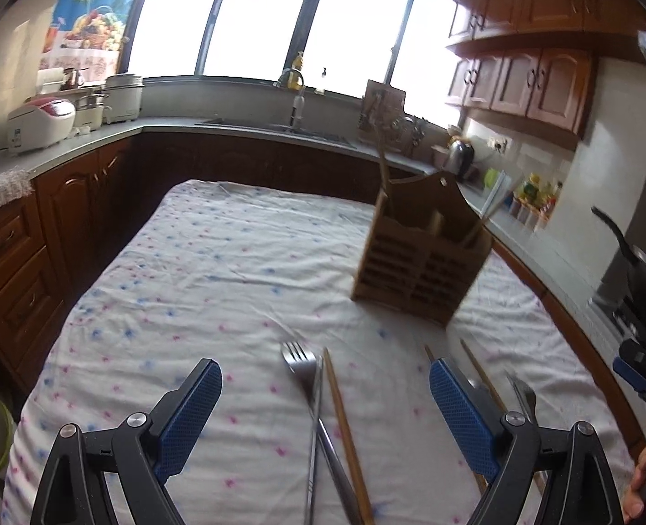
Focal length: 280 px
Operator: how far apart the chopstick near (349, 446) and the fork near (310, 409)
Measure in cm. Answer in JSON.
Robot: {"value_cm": 5.1}
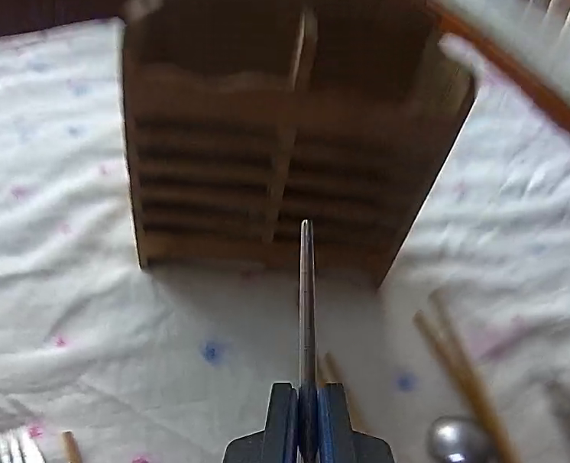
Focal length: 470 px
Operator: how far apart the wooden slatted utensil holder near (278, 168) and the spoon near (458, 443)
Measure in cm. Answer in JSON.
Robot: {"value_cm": 15.9}
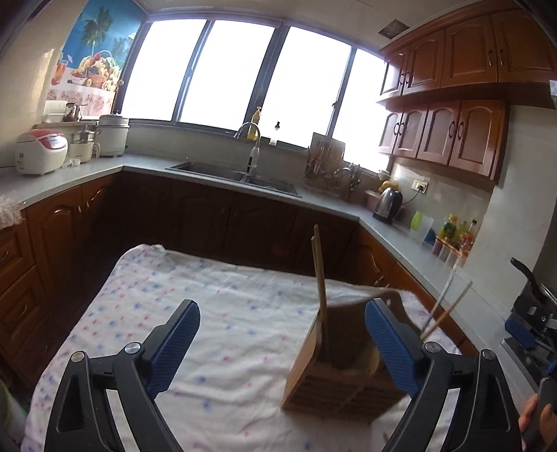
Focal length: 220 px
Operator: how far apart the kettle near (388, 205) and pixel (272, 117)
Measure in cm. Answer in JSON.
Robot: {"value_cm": 101.4}
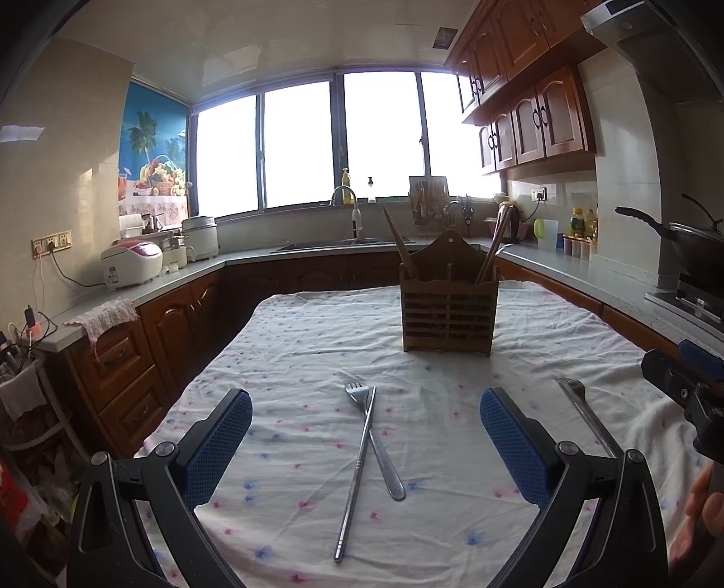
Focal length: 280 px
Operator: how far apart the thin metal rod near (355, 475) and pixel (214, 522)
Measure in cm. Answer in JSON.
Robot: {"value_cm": 14.0}
